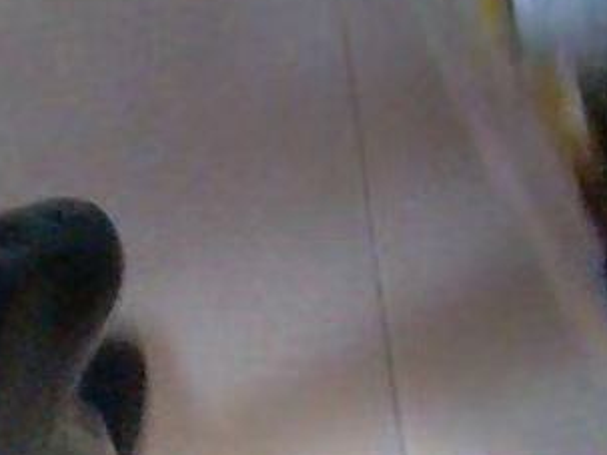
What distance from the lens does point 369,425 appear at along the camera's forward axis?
0.643 metres

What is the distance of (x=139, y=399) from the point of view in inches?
24.38

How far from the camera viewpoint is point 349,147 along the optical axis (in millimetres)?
633

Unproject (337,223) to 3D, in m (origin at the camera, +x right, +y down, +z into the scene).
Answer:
(0.027, -0.004, 0.636)

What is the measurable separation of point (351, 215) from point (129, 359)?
201mm

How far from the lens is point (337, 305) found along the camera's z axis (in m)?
0.637

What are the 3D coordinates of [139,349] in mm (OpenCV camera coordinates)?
(-123, 90, 618)

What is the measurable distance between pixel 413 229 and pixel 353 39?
6.16 inches

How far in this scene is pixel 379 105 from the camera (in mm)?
633

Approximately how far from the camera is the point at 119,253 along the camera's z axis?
4.06 inches

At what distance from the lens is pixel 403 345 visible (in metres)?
0.644

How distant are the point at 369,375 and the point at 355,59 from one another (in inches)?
9.68

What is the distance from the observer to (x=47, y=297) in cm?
8.2

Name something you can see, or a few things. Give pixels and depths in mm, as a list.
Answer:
- floor (257, 283): 629 mm

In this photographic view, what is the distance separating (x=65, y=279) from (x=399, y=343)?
22.51 inches
